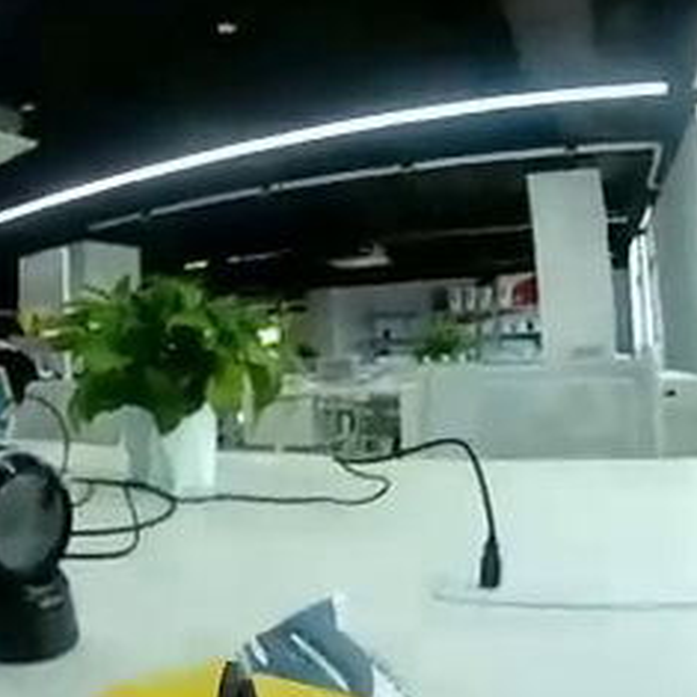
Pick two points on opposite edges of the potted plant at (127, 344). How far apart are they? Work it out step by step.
Physical size ≈ 26.5 cm
Edges: (71, 306), (226, 411)
Apparent size = √((226 - 71)² + (411 - 306)²) = 187 px
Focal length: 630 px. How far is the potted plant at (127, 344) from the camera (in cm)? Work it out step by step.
Distance from the camera = focal length · physical size / apparent size = 630 · 26.5 / 187 = 89.3 cm
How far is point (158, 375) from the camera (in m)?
0.843
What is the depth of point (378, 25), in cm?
297.2
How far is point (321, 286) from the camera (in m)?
5.655
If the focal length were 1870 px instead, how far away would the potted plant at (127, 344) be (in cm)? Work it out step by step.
Distance from the camera = focal length · physical size / apparent size = 1870 · 26.5 / 187 = 265.0 cm
